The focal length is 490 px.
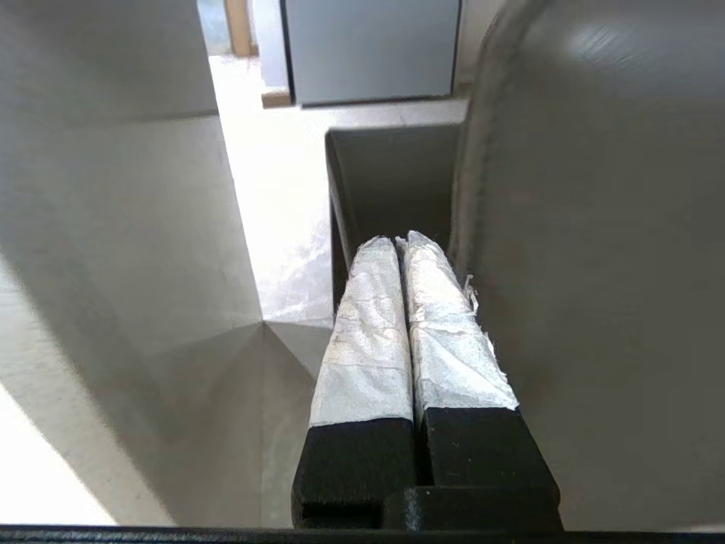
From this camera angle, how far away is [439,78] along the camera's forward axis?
1.932m

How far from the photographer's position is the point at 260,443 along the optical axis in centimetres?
87.7

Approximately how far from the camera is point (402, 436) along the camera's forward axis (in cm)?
7.5

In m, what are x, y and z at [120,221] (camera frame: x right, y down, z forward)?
(-0.159, -0.033, 0.320)

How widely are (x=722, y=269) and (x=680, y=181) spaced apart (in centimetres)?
3.8

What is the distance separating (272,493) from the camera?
82.2cm

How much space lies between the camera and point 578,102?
0.103 m

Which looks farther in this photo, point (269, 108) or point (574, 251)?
point (269, 108)

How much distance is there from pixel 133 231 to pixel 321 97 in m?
1.706

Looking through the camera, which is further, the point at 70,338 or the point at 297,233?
the point at 297,233

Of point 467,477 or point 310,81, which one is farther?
point 310,81

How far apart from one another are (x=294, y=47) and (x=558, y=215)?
1.883 metres

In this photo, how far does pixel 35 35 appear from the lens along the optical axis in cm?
22.8

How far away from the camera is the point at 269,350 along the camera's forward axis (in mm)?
1071

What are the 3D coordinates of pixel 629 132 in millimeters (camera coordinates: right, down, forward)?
(58, -30, 107)

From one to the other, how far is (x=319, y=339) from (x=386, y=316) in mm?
1001

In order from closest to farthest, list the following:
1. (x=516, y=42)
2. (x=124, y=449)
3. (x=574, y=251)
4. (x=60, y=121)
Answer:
(x=516, y=42) < (x=574, y=251) < (x=60, y=121) < (x=124, y=449)

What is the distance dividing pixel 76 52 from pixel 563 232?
0.917 feet

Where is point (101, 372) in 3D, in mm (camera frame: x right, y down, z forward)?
(-154, 60, 285)

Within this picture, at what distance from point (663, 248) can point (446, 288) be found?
6.3 centimetres

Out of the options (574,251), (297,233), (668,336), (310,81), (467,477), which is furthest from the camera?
(310,81)

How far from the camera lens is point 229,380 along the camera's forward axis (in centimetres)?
66.4

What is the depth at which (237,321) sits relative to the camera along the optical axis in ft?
2.526
